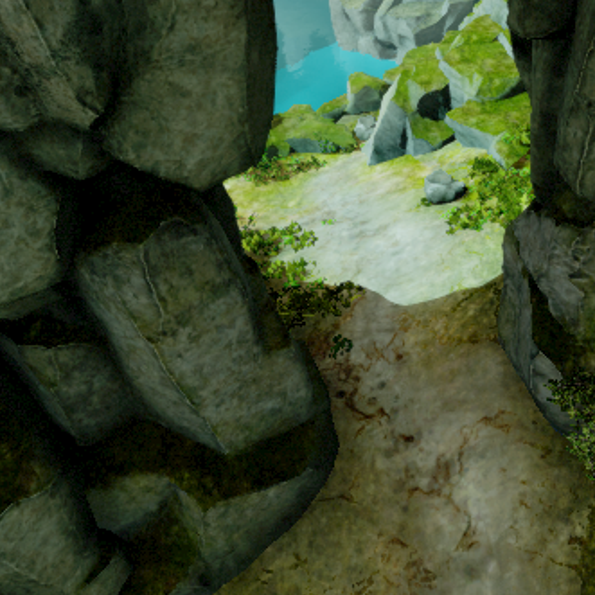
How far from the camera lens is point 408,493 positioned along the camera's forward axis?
1187 centimetres

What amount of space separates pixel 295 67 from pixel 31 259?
48182 mm

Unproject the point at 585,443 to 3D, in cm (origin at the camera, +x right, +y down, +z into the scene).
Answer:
(438, 214, 916)

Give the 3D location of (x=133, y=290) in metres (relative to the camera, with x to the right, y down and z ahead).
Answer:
(-2.48, -0.16, 8.78)

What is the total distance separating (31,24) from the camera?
16.0 ft

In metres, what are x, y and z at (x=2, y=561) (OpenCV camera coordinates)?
(-4.33, 3.79, 9.11)

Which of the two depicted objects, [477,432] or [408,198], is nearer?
[477,432]

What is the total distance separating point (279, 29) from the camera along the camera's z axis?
68.1 m

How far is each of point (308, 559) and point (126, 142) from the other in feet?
28.3

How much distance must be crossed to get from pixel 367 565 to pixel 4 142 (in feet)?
31.3

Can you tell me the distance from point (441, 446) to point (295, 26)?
66.9m

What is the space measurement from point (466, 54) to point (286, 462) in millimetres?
15948

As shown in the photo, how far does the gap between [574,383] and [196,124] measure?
6.50 m

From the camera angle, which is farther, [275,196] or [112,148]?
[275,196]

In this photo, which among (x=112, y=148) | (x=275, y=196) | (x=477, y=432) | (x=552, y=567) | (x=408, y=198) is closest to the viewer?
(x=112, y=148)

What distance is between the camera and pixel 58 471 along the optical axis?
983 centimetres

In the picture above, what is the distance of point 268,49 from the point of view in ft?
23.3

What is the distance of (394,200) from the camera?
18.4 m

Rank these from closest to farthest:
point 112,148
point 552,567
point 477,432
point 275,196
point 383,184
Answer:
point 112,148 → point 552,567 → point 477,432 → point 383,184 → point 275,196

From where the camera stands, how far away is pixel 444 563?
1103 cm

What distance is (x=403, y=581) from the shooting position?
11218mm

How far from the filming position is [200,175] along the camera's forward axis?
25.0 feet

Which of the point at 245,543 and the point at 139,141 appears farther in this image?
the point at 245,543
